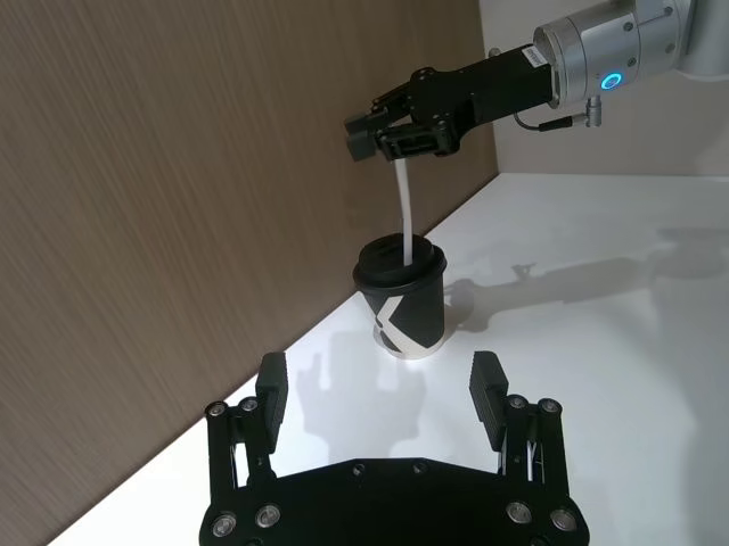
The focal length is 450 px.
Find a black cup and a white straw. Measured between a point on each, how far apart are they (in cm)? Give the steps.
Black cup: at (403, 295), depth: about 40.4 cm
White straw: at (408, 249), depth: about 41.0 cm
Offset across the image: about 4.2 cm
Depth offset = 41.0 - 40.4 = 0.6 cm
Straight-line distance = sqrt(offset across the image^2 + depth offset^2) = sqrt(4.2^2 + 0.6^2) = 4.2 cm
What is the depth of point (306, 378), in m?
0.470
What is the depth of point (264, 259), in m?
0.485
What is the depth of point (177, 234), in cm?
40.9
